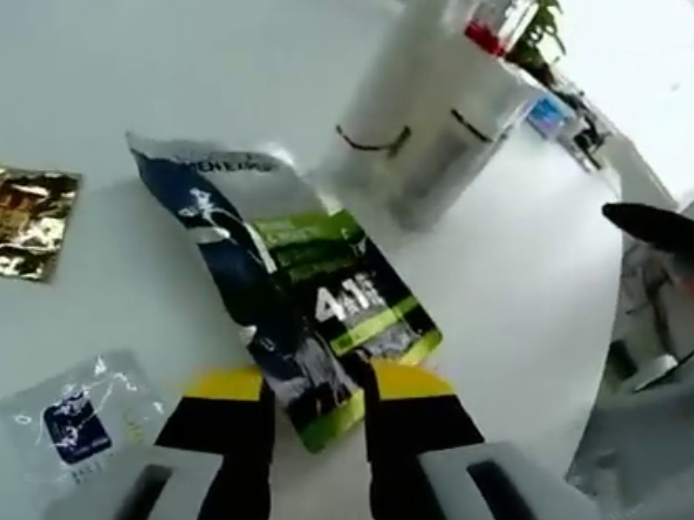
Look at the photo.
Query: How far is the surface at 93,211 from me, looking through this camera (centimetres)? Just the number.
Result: 13.2
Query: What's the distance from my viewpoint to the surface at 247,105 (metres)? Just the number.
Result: 0.230
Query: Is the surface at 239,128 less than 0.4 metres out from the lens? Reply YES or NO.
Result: YES
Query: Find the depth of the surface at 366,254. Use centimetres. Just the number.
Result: 19.2
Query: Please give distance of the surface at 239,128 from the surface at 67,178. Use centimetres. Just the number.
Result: 11.7
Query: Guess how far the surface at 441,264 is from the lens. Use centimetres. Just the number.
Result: 22.7
